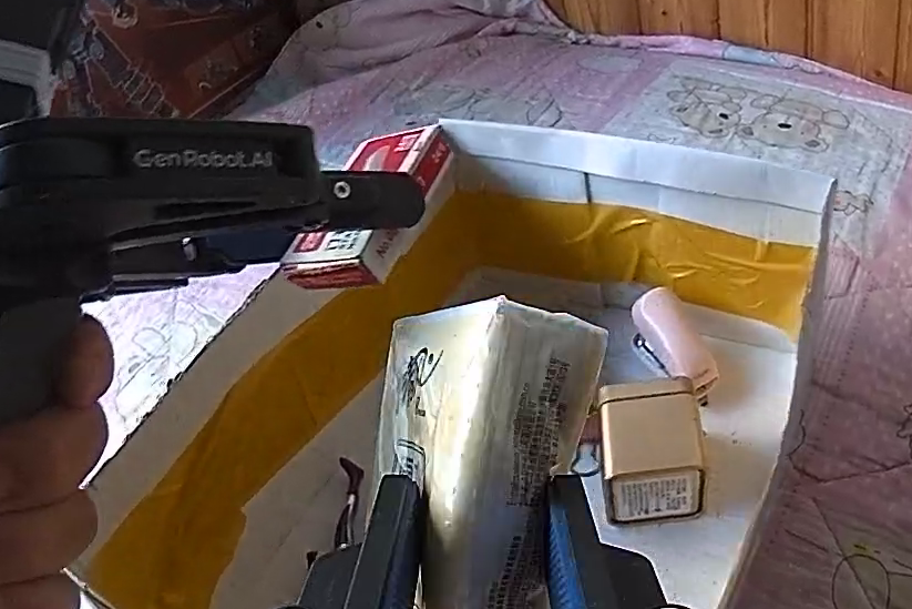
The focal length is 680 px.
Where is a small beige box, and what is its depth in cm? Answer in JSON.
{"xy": [654, 465], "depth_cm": 27.7}
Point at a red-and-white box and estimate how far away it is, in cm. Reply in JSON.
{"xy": [321, 260], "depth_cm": 22.0}
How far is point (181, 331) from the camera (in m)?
0.490
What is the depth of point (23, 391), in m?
0.140
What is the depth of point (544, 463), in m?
0.116
